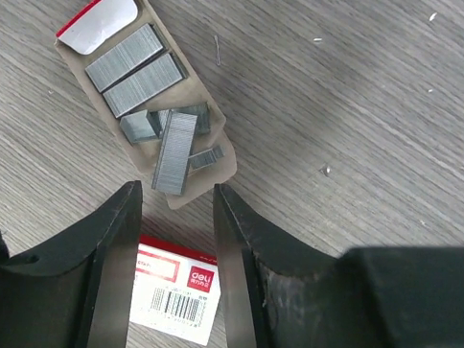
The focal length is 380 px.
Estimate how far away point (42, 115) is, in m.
0.177
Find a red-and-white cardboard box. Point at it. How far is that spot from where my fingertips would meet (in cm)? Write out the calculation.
Where the fingertips would meet: at (176, 191), depth: about 14.9 cm
Red-and-white cardboard box: at (177, 290), depth: about 16.2 cm
Ahead = object depth - fingertip depth = 16.2 - 14.9 = 1.3 cm
Right of the fingertips: about 0.0 cm
Down from the fingertips: about 4.4 cm
Straight-line distance = sqrt(ahead^2 + right^2 + down^2) = sqrt(1.3^2 + 0.0^2 + 4.4^2) = 4.6 cm
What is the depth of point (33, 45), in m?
0.172
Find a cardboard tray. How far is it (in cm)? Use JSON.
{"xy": [190, 91], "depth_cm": 16.2}
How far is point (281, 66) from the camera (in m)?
0.155
